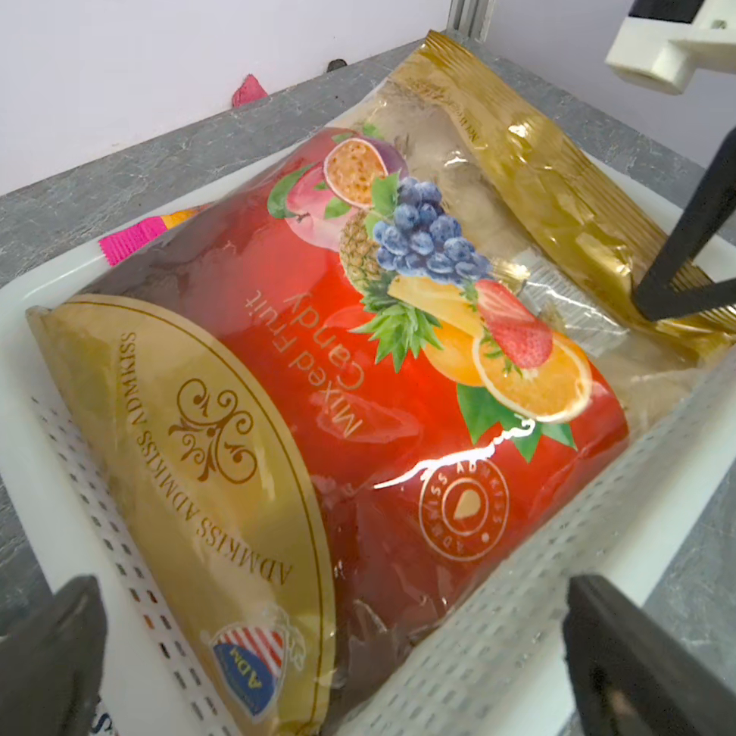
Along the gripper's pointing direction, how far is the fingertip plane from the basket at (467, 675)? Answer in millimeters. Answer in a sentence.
Moving straight along its axis, the tool tip reaches the level of the basket at (467, 675) after 46 millimeters.
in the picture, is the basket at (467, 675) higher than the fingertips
No.
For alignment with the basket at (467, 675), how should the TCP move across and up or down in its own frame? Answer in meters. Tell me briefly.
You'd move 0.050 meters right and 0.104 meters down.
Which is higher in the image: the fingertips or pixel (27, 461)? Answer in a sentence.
In the image, pixel (27, 461) appears higher than the fingertips.
